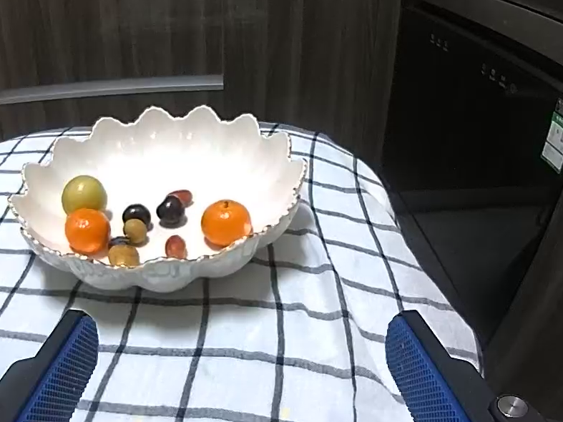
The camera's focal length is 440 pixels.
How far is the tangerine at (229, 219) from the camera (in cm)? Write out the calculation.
Physical size ≈ 4.5 cm
Endpoints: (203, 233), (247, 210)
Size in the image = √((247 - 203)² + (233 - 210)²) = 50 px
Distance = focal length · physical size / size in the image = 440 · 4.5 / 50 = 39.6 cm
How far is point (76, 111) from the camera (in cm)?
100.8
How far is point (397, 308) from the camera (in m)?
0.334
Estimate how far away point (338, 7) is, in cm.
91.6
